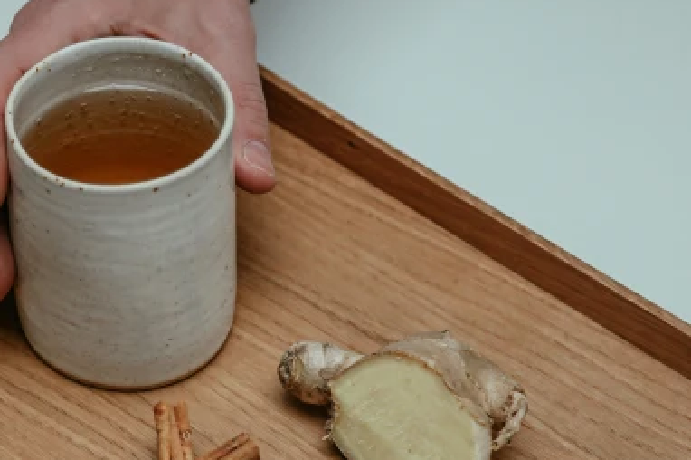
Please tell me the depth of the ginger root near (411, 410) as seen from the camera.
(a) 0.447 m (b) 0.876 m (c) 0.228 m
b
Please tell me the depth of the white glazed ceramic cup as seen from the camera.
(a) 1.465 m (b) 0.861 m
b
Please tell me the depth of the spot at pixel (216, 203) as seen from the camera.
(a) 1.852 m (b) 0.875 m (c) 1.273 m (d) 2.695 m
b
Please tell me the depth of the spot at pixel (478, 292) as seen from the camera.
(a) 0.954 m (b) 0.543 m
a
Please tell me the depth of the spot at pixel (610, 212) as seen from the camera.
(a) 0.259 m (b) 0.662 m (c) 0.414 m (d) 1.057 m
d
